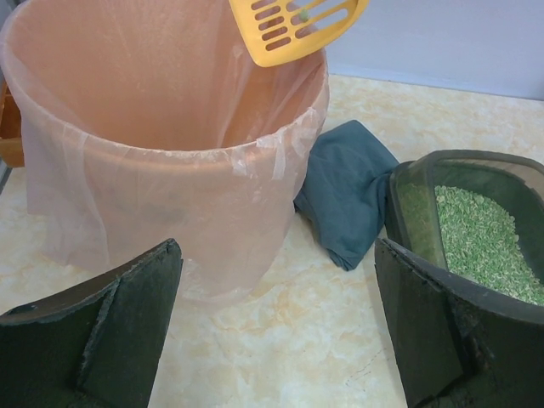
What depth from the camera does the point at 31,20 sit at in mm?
245

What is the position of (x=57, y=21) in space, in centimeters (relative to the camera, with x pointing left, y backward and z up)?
(17.8, -26.7, 14.9)

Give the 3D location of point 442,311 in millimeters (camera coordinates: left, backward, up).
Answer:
(-44, -86, -28)

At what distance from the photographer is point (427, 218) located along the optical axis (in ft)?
1.326

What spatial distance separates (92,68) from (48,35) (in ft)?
0.153

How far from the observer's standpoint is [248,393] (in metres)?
0.347

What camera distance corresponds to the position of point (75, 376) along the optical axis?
7.3 cm

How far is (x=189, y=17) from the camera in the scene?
13.07 inches

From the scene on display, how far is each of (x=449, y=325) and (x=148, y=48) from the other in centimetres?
35.9

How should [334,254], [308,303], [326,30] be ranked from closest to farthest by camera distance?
[326,30] < [308,303] < [334,254]

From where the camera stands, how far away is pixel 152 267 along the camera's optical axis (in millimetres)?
116

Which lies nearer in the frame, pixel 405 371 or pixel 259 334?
pixel 405 371

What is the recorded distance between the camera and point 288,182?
240 mm

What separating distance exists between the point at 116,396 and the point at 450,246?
49.2 centimetres

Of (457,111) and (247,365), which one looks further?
(457,111)

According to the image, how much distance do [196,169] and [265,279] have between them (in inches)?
9.87

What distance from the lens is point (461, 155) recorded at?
44.7 cm
